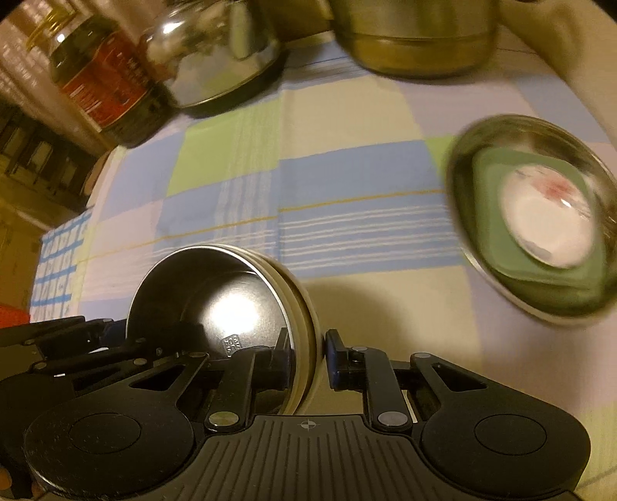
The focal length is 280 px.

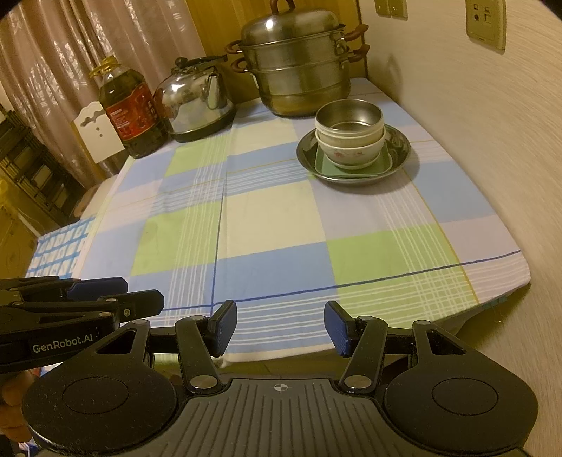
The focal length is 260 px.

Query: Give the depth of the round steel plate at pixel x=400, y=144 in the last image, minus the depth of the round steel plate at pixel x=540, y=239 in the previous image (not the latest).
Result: 9.0in
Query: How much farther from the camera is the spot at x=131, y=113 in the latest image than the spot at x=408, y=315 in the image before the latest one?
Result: 15.6in
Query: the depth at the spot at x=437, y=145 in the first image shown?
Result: approximately 10.5in
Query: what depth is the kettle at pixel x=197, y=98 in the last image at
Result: approximately 24.4in
